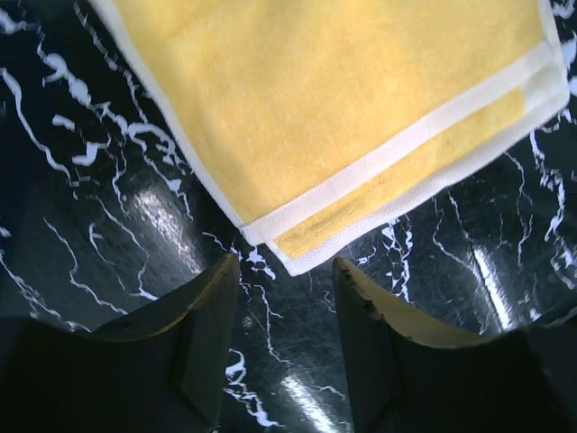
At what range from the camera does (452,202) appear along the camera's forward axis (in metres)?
0.260

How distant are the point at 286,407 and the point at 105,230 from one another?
0.628 feet

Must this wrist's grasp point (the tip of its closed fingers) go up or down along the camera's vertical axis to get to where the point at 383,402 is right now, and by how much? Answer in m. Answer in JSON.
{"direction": "down", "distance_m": 0.018}

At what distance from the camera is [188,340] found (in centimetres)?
7.9

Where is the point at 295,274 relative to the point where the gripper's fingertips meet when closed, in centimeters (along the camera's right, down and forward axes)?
(0.6, 1.8, 9.3)

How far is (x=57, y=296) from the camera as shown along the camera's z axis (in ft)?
0.712

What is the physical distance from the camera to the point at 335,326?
267 millimetres

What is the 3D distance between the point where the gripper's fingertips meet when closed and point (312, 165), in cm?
9.2

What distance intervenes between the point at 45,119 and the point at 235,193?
0.111 m

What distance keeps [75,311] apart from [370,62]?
241mm

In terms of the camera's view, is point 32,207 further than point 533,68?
No

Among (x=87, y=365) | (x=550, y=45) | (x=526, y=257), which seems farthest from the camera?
(x=526, y=257)

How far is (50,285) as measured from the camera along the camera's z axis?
21.5 centimetres

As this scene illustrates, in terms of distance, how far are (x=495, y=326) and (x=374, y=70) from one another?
0.789 ft

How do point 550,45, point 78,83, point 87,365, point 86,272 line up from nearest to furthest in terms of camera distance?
point 87,365 → point 78,83 → point 86,272 → point 550,45

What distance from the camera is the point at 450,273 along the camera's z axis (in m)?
0.277

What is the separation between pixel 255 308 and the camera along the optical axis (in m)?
0.249

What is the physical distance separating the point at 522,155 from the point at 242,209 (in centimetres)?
21.3

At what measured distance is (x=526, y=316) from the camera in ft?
1.010

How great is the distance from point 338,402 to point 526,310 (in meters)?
0.183

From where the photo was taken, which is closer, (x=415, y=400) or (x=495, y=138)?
(x=415, y=400)

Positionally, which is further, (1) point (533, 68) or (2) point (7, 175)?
(1) point (533, 68)

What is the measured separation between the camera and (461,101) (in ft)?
0.762

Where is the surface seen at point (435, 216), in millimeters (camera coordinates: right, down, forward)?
(108, -2, 260)

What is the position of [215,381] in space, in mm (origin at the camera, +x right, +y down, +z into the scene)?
(-23, 50, 108)

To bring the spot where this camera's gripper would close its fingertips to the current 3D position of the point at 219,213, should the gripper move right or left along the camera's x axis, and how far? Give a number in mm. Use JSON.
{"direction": "left", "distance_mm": 43}

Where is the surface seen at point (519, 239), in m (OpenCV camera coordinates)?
(0.187, 0.016, 0.283)
